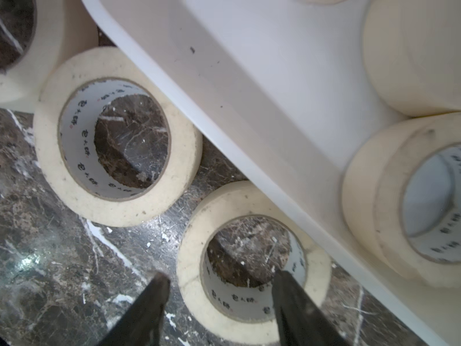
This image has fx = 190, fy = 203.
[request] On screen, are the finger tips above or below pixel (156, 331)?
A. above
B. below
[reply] A
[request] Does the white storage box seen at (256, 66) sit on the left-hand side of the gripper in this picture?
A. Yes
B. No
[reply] B
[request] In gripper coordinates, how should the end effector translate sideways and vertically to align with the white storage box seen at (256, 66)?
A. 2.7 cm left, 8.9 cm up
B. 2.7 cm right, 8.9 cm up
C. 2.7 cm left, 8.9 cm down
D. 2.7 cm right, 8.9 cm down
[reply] B
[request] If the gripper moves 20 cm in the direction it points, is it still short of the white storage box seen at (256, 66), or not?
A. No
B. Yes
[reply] A
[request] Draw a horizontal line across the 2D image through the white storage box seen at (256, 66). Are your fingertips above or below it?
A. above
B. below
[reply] B
